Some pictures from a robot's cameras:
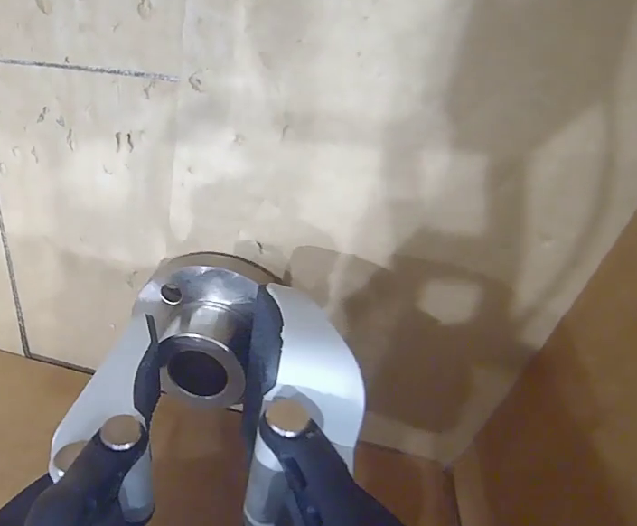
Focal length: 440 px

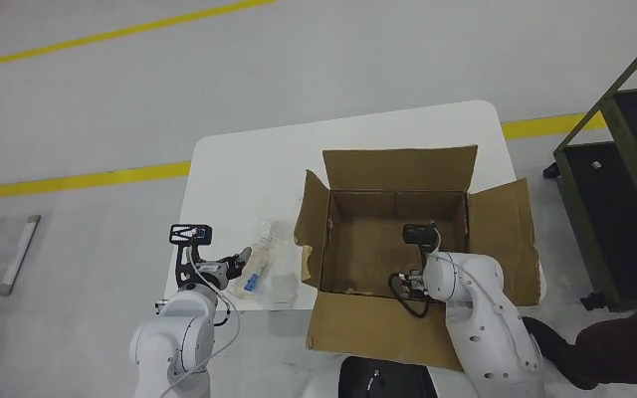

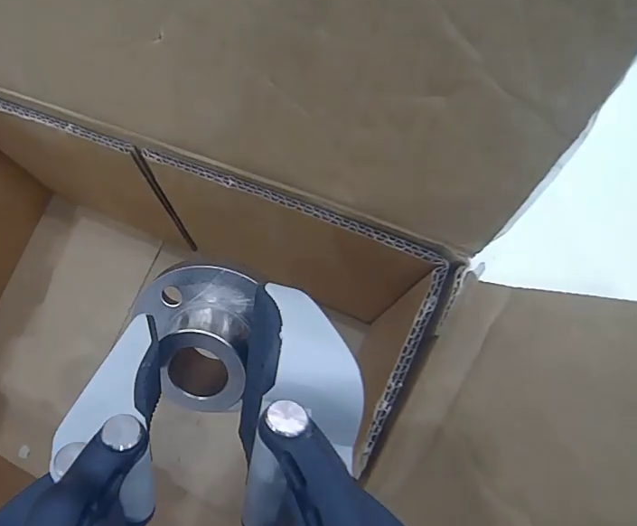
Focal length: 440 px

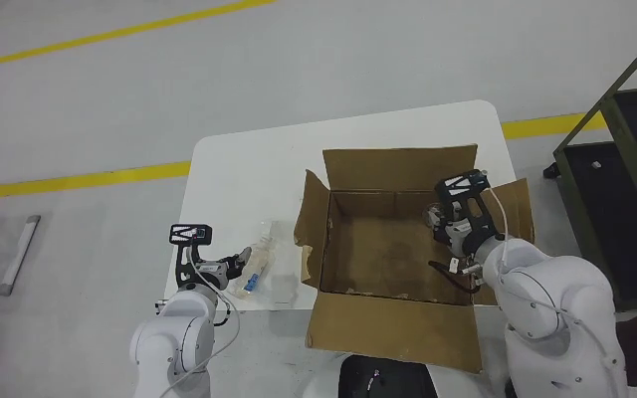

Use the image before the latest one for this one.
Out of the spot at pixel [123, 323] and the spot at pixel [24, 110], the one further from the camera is the spot at pixel [123, 323].
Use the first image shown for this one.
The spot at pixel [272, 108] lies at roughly 12.7 centimeters from the camera.
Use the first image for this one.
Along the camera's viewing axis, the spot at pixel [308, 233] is 14.3 centimeters out.
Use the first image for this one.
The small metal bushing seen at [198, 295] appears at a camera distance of 14.2 centimeters.
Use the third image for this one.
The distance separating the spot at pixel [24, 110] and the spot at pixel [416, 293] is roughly 21.7 centimeters.
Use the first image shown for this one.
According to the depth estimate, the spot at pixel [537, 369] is 16.2 centimeters from the camera.
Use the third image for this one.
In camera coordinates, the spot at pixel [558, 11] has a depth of 11.7 centimeters.
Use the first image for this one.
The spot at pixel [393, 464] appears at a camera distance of 18.3 centimeters.
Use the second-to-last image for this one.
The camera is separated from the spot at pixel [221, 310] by 13.1 centimeters.
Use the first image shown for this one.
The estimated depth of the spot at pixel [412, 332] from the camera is 16.0 centimeters.
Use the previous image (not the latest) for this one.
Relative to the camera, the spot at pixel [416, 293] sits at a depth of 20.6 centimeters.
